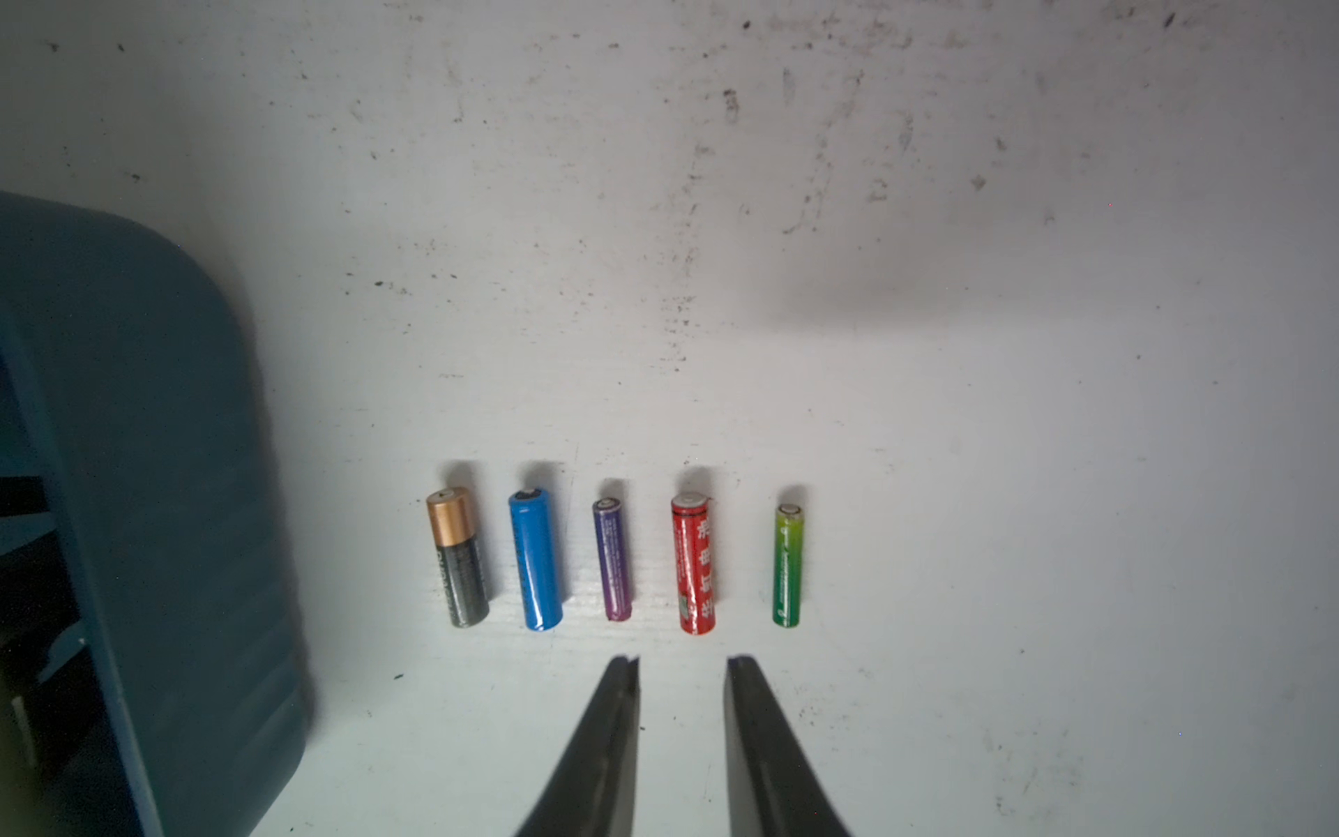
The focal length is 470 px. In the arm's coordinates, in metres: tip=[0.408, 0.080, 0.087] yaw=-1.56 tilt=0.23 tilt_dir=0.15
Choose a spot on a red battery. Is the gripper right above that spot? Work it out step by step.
Red battery: at (690, 503)
Going straight down, the gripper lands at: (678, 525)
Error right in the image ≈ 0.004 m
Error up in the image ≈ 0.007 m
Image right, in the arm's axes = (cos(yaw), sin(yaw)) = (cos(-1.56), sin(-1.56)) = (0.011, -1.000)
Image up, in the arm's axes = (-sin(yaw), cos(yaw)) = (1.000, 0.011)
Move = error right * image right + error up * image up = 0.004 * (0.011, -1.000) + 0.007 * (1.000, 0.011) = (0.007, -0.004) m
Target = tip + move = (0.408, 0.080) + (0.007, -0.004) = (0.415, 0.076) m
Length of the move = sqrt(0.007^2 + (-0.004)^2) = 0.008 m
Lined up (within 0.02 m)? 0.008 < 0.02, so yes
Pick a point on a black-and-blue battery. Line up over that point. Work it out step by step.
Black-and-blue battery: at (532, 518)
Going straight down, the gripper lands at: (678, 525)
Error right in the image ≈ -0.051 m
Error up in the image ≈ 0.002 m
Image right, in the arm's axes = (cos(yaw), sin(yaw)) = (cos(-1.56), sin(-1.56)) = (0.011, -1.000)
Image up, in the arm's axes = (-sin(yaw), cos(yaw)) = (1.000, 0.011)
Move = error right * image right + error up * image up = -0.051 * (0.011, -1.000) + 0.002 * (1.000, 0.011) = (0.001, 0.051) m
Target = tip + move = (0.408, 0.080) + (0.001, 0.051) = (0.409, 0.131) m
Length of the move = sqrt(0.001^2 + 0.051^2) = 0.051 m
Lined up before the move (within 0.02 m)? 0.051 >= 0.02, so no
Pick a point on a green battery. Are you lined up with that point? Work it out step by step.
Green battery: at (788, 513)
Going straight down, the gripper lands at: (678, 525)
Error right in the image ≈ 0.039 m
Error up in the image ≈ 0.003 m
Image right, in the arm's axes = (cos(yaw), sin(yaw)) = (cos(-1.56), sin(-1.56)) = (0.011, -1.000)
Image up, in the arm's axes = (-sin(yaw), cos(yaw)) = (1.000, 0.011)
Move = error right * image right + error up * image up = 0.039 * (0.011, -1.000) + 0.003 * (1.000, 0.011) = (0.003, -0.039) m
Target = tip + move = (0.408, 0.080) + (0.003, -0.039) = (0.411, 0.041) m
Length of the move = sqrt(0.003^2 + (-0.039)^2) = 0.039 m
Lined up (within 0.02 m)? 0.039 >= 0.02, so no
